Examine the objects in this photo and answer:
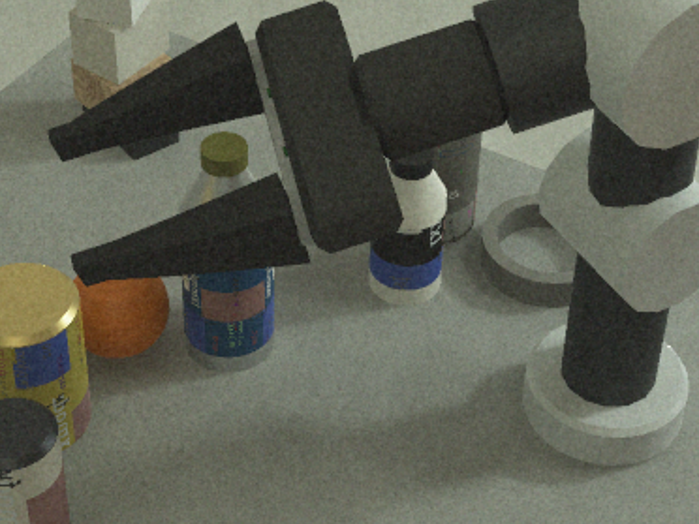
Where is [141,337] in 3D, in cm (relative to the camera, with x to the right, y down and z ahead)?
(-13.8, 5.0, 115.7)

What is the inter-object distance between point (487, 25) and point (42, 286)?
16.36 inches

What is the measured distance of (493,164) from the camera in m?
1.35

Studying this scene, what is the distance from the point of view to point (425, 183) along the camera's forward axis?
117.2cm

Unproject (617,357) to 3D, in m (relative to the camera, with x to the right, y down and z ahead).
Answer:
(0.169, 0.060, 1.086)

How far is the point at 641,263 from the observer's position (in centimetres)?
100.1

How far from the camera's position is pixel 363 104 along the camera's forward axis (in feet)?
2.58

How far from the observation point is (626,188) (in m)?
0.99

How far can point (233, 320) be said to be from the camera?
1147 mm

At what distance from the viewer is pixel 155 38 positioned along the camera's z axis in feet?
4.33

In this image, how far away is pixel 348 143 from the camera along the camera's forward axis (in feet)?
2.54

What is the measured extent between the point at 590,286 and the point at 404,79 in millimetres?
325

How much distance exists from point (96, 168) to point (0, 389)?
0.30 meters

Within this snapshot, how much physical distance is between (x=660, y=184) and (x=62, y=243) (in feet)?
1.58
